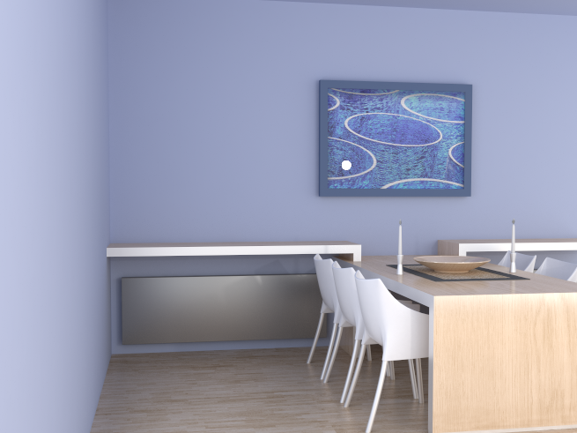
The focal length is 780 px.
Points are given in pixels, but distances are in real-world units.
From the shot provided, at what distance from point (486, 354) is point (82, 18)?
260 centimetres

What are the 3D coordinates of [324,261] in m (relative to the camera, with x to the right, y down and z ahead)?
(0.24, 0.30, 5.20)

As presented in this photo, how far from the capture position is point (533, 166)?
21.2 feet

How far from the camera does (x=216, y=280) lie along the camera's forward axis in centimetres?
597

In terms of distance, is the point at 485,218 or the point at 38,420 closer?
the point at 38,420

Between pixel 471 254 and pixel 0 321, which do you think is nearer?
pixel 0 321

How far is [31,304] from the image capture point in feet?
7.27

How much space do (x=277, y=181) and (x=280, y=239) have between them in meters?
0.46

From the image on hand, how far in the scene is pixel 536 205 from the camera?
21.2 ft

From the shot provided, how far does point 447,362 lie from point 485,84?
315cm

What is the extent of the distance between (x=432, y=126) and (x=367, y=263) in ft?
4.43

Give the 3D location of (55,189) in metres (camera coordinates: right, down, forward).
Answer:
(-0.82, -0.10, 2.78)

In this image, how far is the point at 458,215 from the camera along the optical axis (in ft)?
20.9

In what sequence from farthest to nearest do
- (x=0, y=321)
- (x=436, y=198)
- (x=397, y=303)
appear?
(x=436, y=198), (x=397, y=303), (x=0, y=321)

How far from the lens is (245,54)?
6.03m

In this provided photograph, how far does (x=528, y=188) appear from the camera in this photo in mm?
6454

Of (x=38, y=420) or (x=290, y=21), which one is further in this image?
(x=290, y=21)

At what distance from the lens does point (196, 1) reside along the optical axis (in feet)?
19.5

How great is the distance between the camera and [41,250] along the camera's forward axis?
2.43 m

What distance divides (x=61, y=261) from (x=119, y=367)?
2770 millimetres

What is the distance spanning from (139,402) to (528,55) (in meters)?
4.16

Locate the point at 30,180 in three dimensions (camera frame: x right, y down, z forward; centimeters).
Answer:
(-72, -10, 222)

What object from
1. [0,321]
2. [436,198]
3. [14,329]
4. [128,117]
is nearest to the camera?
[0,321]
